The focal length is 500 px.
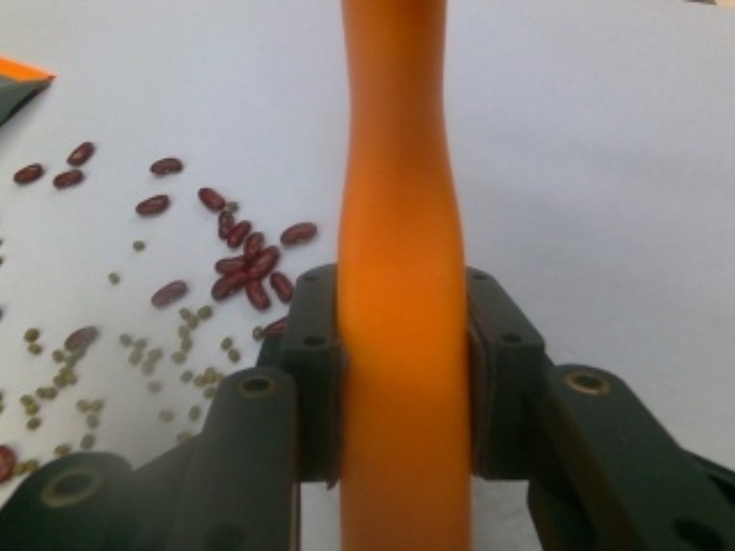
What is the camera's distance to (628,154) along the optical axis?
0.21 meters

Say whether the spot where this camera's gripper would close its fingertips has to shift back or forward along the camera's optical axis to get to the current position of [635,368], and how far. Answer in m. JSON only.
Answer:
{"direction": "forward", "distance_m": 0.059}

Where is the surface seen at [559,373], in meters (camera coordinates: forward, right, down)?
(0.074, 0.028, 0.014)

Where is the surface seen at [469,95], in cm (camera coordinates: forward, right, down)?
(24.0, 4.9, -8.6)

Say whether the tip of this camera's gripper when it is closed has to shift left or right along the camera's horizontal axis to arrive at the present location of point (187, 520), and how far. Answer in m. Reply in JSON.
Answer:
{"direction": "left", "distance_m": 0.022}

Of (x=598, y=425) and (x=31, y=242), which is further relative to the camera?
(x=31, y=242)

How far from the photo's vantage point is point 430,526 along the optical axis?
0.08 meters

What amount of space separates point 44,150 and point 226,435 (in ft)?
0.92

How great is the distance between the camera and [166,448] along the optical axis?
0.18 m

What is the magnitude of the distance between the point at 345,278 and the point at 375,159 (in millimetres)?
22

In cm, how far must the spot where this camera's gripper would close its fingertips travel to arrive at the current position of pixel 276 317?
9.6

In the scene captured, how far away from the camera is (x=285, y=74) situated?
10.50 inches

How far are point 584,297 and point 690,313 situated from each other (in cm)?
3.4

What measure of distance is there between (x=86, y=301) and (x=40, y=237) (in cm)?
5.3

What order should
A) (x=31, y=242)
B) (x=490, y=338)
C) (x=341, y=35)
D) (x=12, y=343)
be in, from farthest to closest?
(x=341, y=35) > (x=31, y=242) > (x=12, y=343) > (x=490, y=338)

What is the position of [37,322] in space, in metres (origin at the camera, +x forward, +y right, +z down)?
(0.215, -0.147, 0.021)

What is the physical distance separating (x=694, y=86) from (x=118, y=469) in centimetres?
26.0

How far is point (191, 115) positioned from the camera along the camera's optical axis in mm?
264

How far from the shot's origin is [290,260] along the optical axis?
0.21 meters

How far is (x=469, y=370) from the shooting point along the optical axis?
0.278ft

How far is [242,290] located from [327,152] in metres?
0.08

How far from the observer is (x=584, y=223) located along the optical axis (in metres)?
0.20

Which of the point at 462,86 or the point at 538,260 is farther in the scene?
the point at 462,86

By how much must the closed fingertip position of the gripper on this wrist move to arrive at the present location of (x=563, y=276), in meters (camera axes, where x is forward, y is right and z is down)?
(0.078, 0.070, -0.006)

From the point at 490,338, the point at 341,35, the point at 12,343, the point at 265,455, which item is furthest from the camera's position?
the point at 341,35

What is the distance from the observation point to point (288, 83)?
263mm
